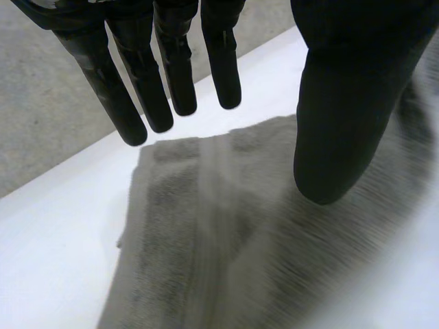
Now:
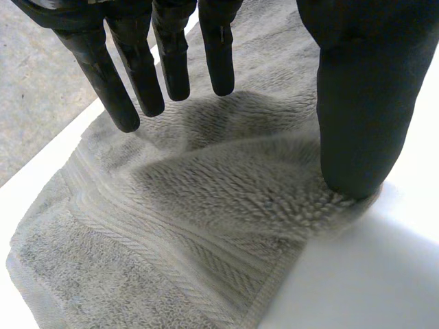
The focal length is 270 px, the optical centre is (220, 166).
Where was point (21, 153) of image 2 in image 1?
[18, 176]
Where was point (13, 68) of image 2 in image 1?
[35, 95]
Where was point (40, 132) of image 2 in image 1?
[43, 158]
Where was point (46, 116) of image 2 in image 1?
[54, 144]
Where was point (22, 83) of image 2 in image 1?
[39, 110]
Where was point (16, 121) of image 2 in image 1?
[22, 144]
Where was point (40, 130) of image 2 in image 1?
[44, 156]
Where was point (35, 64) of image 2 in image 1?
[56, 95]
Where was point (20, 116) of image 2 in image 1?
[27, 141]
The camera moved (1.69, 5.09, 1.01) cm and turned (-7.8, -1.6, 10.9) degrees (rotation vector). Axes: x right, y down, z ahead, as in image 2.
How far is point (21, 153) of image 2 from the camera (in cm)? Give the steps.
Same point in image 1: (18, 176)
Lens distortion: small
Without the rotation = (18, 176) rotated by (7.8, 1.6, -10.9) degrees = (32, 176)
Shift in y = 176 - 153 = 23 px
Pixels from centre = 176 - 166 = 10 px
Depth = (focal length · move down - pixels from centre · move ahead) / shift = (270 · 5.09 - 10 · 1.01) / 23 = (1374.3 - 10.1) / 23 = 1364.2 / 23 = 59.3 cm
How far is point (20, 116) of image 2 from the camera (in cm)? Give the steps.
Same point in image 1: (27, 141)
Lens distortion: small
Without the rotation = (27, 141) rotated by (7.8, 1.6, -10.9) degrees = (31, 141)
Shift in y = 141 - 116 = 25 px
Pixels from centre = 141 - 166 = -25 px
Depth = (focal length · move down - pixels from centre · move ahead) / shift = (270 · 5.09 - (-25) · 1.01) / 25 = (1374.3 - (-25.25)) / 25 = 1399.55 / 25 = 56.0 cm
